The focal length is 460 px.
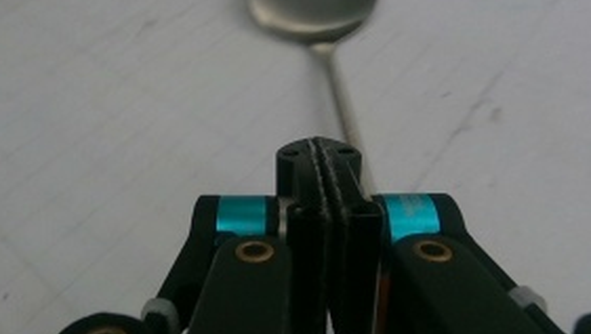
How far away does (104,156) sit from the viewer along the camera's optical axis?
0.20m

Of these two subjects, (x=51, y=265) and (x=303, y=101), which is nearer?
(x=51, y=265)

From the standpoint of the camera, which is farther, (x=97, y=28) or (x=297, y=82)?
(x=97, y=28)

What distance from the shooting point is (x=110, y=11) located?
0.28 metres

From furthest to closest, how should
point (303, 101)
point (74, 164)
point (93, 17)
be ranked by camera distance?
point (93, 17) → point (303, 101) → point (74, 164)

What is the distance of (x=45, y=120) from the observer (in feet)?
0.72

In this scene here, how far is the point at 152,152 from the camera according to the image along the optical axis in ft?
0.67

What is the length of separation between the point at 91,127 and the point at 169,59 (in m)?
0.06

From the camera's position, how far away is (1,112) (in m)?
0.22

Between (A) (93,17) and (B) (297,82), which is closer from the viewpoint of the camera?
(B) (297,82)

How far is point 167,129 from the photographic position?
214mm

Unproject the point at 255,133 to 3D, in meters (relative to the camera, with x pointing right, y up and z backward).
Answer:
(-0.019, 0.016, -0.212)

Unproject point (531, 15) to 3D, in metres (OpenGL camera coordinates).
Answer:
(0.135, 0.087, -0.269)

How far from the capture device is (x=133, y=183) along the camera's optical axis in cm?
19.4

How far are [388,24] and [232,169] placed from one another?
133mm

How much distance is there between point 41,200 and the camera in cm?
18.8

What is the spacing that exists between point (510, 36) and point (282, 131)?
142 millimetres

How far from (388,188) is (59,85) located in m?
0.18

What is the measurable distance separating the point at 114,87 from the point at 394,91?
14.3cm

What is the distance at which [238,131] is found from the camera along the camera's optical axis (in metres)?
0.21

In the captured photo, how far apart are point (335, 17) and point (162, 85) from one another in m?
0.10

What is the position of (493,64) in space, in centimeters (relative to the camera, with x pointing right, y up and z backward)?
(10.1, 5.3, -24.2)

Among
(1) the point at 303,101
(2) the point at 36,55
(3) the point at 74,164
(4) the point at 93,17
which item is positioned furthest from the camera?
(4) the point at 93,17
